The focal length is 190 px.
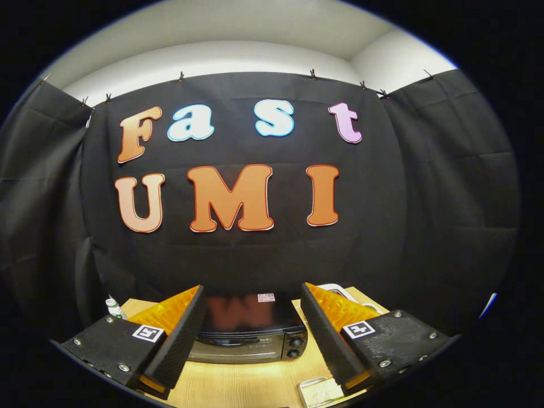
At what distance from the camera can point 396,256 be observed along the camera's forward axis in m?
0.83

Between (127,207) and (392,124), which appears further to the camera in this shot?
(392,124)

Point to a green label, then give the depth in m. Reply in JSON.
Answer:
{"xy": [114, 307], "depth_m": 0.291}

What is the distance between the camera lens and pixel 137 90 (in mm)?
660

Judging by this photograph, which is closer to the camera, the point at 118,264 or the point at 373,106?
the point at 118,264

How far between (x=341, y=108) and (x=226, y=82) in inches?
24.23

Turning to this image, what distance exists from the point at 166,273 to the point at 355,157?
1083 millimetres

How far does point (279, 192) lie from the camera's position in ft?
2.44

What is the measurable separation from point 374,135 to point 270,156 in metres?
0.62

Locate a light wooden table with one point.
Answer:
[245,382]

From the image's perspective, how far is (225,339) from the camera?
257 millimetres

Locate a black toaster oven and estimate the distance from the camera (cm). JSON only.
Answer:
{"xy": [250, 331], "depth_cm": 28.2}

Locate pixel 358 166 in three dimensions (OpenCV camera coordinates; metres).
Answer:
(0.419, -0.208, 0.812)

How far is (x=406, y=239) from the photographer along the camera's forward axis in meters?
0.85

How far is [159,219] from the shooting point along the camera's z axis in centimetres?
68.3

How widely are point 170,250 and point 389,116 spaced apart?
149.1 centimetres

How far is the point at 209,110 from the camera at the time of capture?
724 millimetres

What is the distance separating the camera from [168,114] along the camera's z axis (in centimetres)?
69.6

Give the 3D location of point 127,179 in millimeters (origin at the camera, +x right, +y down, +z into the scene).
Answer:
(-663, -143, 667)
